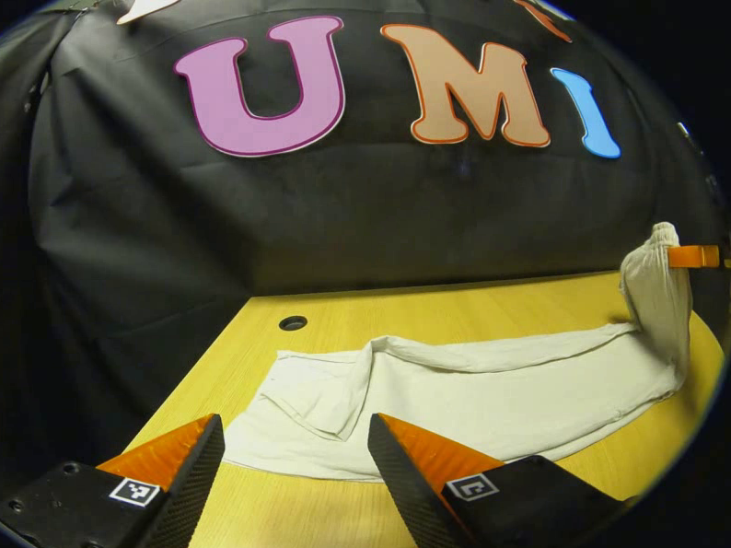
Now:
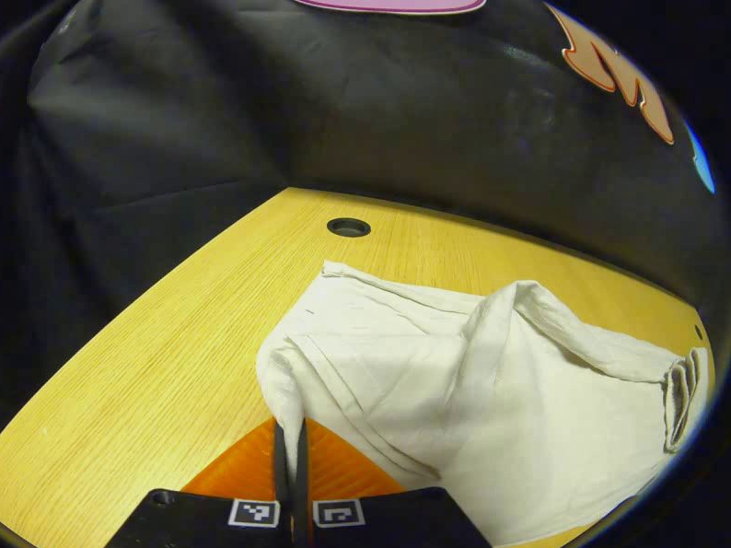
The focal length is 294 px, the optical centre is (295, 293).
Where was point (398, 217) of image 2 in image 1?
[327, 306]
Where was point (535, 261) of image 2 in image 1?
[428, 308]
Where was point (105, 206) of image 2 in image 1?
[118, 329]
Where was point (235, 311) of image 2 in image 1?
[231, 388]
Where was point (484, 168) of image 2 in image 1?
[379, 253]
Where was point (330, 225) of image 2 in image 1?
[281, 324]
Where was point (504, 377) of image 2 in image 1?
[377, 391]
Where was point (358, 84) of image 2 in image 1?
[275, 220]
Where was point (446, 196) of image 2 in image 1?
[359, 281]
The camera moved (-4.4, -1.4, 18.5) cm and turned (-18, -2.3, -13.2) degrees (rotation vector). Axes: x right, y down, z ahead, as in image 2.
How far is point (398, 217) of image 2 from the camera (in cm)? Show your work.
In image 1: (327, 306)
Lens distortion: too large to triangulate
Estimated depth ≈ 40.7 cm
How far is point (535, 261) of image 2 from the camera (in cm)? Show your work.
In image 1: (428, 308)
Lens distortion: too large to triangulate
Estimated depth ≈ 30.4 cm
